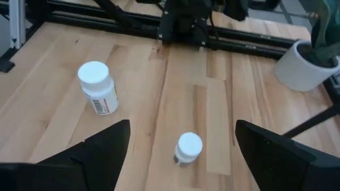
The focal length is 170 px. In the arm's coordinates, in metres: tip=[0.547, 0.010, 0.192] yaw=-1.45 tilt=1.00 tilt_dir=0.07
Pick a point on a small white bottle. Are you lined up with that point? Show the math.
Small white bottle: pixel (187, 148)
Spot straight below the gripper: (165, 182)
Gap right in the picture ≈ 0.024 m
Gap up in the picture ≈ 0.030 m
Picture right, in the arm's axes = (cos(yaw), sin(yaw)) = (cos(-1.45), sin(-1.45)) = (0.121, -0.993)
Picture up, in the arm's axes = (-sin(yaw), cos(yaw)) = (0.993, 0.121)
Move = gap right * picture right + gap up * picture up = 0.024 * (0.121, -0.993) + 0.030 * (0.993, 0.121) = (0.033, -0.020) m
Goal = tip + move = (0.547, 0.010) + (0.033, -0.020) = (0.580, -0.010) m
Distance to move = sqrt(0.033^2 + (-0.020)^2) = 0.039 m
Lined up (within 0.02 m)? 0.039 >= 0.02, so no
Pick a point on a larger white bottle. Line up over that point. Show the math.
Larger white bottle: pixel (98, 87)
Spot straight below the gripper: (165, 182)
Gap right in the picture ≈ -0.106 m
Gap up in the picture ≈ 0.111 m
Picture right, in the arm's axes = (cos(yaw), sin(yaw)) = (cos(-1.45), sin(-1.45)) = (0.121, -0.993)
Picture up, in the arm's axes = (-sin(yaw), cos(yaw)) = (0.993, 0.121)
Move = gap right * picture right + gap up * picture up = -0.106 * (0.121, -0.993) + 0.111 * (0.993, 0.121) = (0.097, 0.119) m
Goal = tip + move = (0.547, 0.010) + (0.097, 0.119) = (0.644, 0.129) m
Distance to move = sqrt(0.097^2 + 0.119^2) = 0.154 m
Lined up to begin with (within 0.02 m)? 0.154 >= 0.02, so no
